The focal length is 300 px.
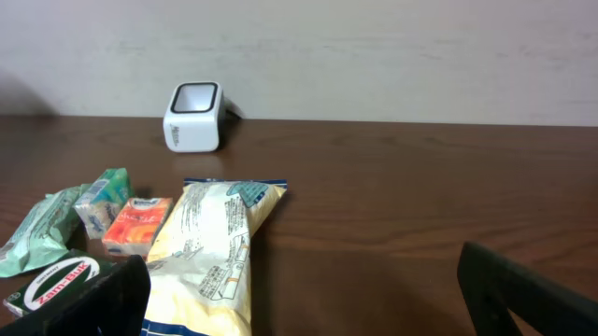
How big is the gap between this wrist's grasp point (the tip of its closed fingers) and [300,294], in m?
0.198

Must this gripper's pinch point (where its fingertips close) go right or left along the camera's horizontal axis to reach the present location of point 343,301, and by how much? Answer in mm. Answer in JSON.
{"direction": "right", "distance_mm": 42}

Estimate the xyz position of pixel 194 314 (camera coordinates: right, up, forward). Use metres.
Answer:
(-0.069, -0.101, 0.206)

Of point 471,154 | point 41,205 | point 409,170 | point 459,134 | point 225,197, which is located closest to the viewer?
point 225,197

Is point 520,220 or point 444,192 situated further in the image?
point 444,192

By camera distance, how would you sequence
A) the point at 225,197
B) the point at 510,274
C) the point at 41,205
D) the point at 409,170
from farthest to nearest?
the point at 409,170 > the point at 41,205 > the point at 225,197 > the point at 510,274

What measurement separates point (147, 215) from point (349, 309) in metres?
0.232

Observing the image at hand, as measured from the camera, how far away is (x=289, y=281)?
28.8 centimetres

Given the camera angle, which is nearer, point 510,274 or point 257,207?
point 510,274

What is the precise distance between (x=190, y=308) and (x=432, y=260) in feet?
0.757

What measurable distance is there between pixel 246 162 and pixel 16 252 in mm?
282

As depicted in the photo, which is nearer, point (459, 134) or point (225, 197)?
point (225, 197)

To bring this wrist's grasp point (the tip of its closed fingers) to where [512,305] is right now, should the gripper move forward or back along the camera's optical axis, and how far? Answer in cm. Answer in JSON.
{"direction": "back", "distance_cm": 2.6}

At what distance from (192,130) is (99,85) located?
0.301 metres

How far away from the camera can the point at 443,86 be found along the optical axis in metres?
0.555

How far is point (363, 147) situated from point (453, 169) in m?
0.141

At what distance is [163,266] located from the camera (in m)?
0.242

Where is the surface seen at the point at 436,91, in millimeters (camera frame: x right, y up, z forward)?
(261, 139, 562)

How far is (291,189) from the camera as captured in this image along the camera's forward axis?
0.413m

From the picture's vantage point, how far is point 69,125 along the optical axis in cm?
62.3

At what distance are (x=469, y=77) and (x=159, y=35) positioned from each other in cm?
57.4

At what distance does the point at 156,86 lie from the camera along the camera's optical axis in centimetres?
61.4

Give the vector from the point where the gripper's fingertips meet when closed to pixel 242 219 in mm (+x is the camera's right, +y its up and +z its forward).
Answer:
(-49, -13, 181)

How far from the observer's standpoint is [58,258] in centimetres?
29.4

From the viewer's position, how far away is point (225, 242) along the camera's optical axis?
0.267m

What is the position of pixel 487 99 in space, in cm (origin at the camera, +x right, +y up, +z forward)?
(35.5, 12.5, 56.0)

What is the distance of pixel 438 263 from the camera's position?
0.301 meters
